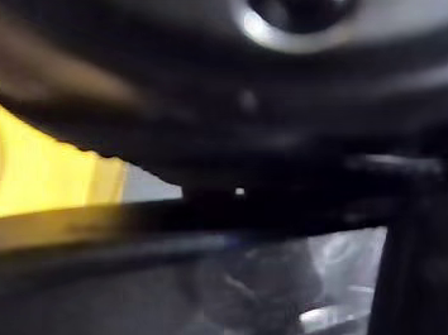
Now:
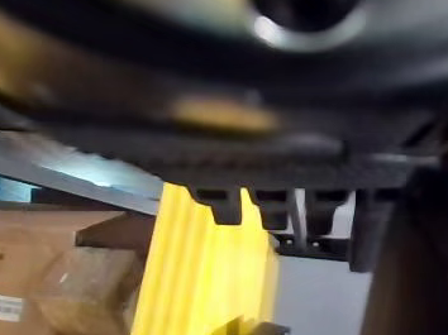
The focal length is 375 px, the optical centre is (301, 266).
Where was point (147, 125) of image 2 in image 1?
on the gripper
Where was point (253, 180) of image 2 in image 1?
on the gripper
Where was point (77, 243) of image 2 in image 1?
out of view
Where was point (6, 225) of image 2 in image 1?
out of view
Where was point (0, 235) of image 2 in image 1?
out of view
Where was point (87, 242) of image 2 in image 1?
out of view
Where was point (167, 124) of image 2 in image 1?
on the gripper
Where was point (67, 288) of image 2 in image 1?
out of view
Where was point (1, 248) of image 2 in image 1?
out of view
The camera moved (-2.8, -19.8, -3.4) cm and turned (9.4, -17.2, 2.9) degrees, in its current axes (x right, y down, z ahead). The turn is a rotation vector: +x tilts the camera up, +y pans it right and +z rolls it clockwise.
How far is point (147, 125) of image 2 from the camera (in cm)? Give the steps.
In image 1: it moves with the camera, so can't triangulate
Depth ~ 5.5 cm
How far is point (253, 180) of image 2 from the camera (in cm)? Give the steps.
In image 1: it moves with the camera, so can't triangulate
Depth ~ 7.2 cm
